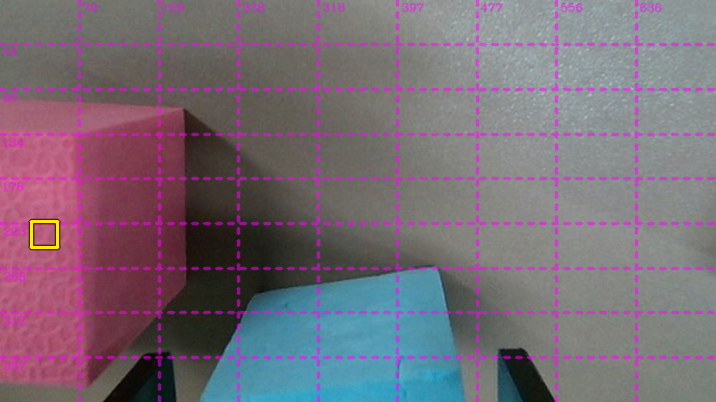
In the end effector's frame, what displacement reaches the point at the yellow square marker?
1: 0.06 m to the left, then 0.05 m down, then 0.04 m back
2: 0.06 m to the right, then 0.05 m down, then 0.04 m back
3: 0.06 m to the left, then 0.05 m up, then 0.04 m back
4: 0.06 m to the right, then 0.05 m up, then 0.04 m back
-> 3
